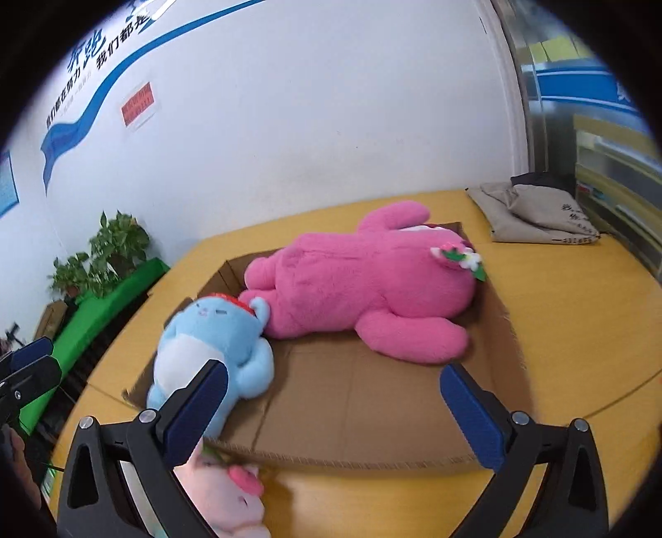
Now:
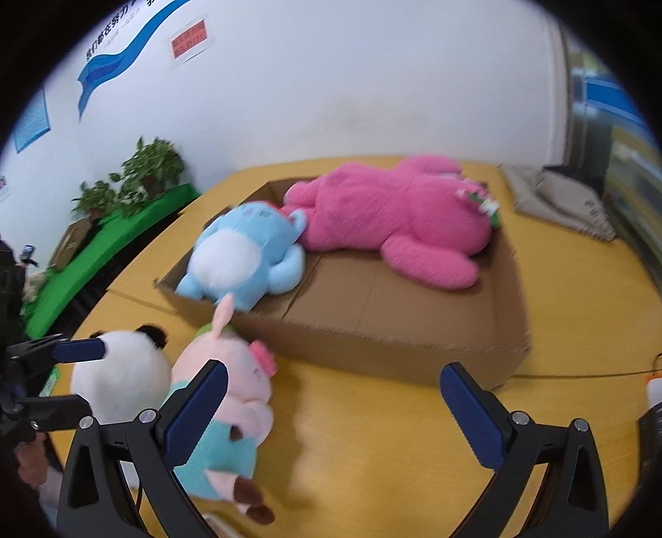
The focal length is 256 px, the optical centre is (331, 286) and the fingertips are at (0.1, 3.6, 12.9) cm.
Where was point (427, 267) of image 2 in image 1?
[410, 344]
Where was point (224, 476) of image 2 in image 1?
out of view
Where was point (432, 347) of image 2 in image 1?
[427, 465]
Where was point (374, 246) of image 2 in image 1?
[348, 326]
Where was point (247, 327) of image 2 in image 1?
[222, 451]
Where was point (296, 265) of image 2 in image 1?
[265, 362]
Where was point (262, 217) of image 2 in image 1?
[220, 315]
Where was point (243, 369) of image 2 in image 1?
[226, 499]
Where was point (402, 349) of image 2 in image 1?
[394, 471]
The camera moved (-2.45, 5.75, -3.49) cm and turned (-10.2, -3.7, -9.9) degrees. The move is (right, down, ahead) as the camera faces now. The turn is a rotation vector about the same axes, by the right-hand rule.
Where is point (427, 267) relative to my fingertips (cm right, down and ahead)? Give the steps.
In image 1: (410, 344)
Lens distortion: too large to triangulate
Depth by eye ≈ 31.3 cm
Right of the camera ≈ 12.3 cm
Down from the camera ≈ -2.5 cm
From the fingertips = (right, down, depth) − fingertips = (12.3, -2.5, 31.3) − (0.1, 3.6, 12.9) = (12.2, -6.1, 18.4) cm
Between the fingers? no
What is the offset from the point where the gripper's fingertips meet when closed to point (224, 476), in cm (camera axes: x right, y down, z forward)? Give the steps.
In image 1: out of view, so can't triangulate
Depth by eye ≈ 13.3 cm
Right of the camera ≈ -7.7 cm
Down from the camera ≈ 13.6 cm
From the fingertips = (right, down, depth) − fingertips = (-7.7, 13.6, 13.3) − (0.1, 3.6, 12.9) = (-7.8, 10.0, 0.4) cm
Between the fingers? no
